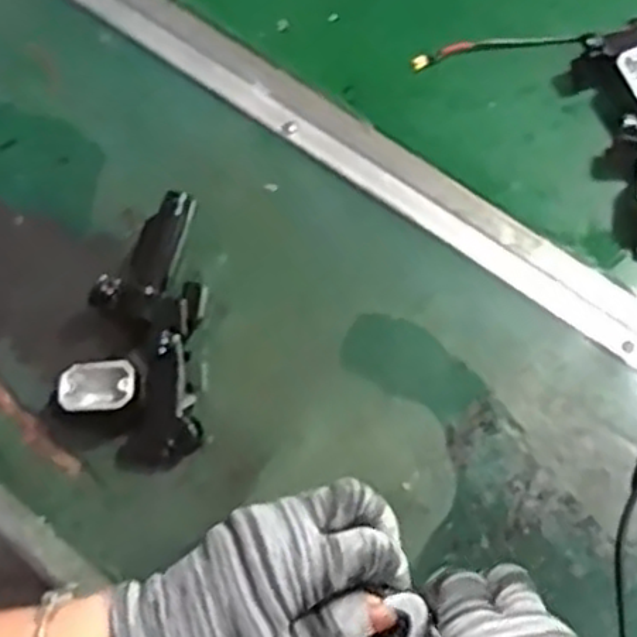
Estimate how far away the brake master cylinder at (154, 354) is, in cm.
51.4
